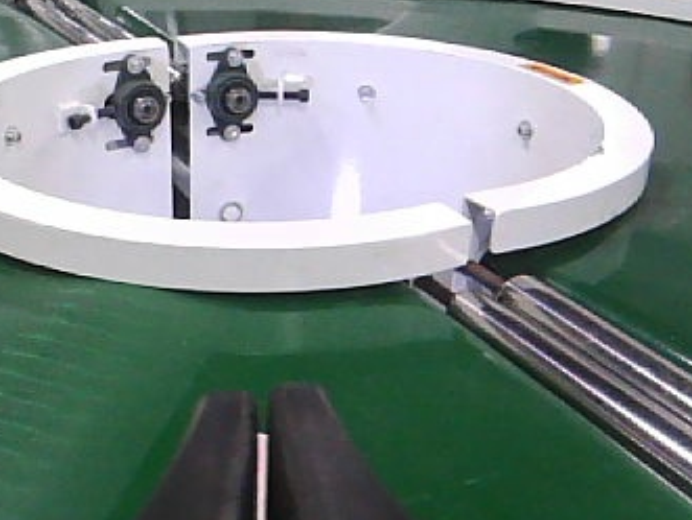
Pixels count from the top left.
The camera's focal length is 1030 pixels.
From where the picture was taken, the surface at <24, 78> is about 97.7 centimetres away.
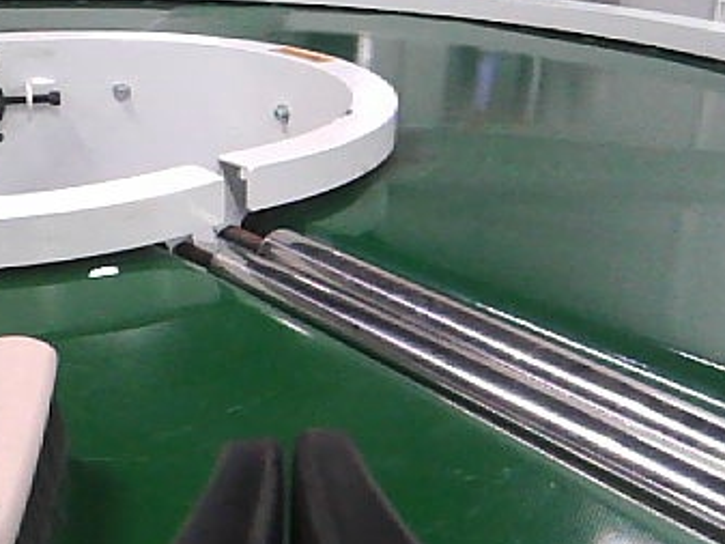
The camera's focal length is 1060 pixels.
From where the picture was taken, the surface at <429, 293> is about 62.3 centimetres away.
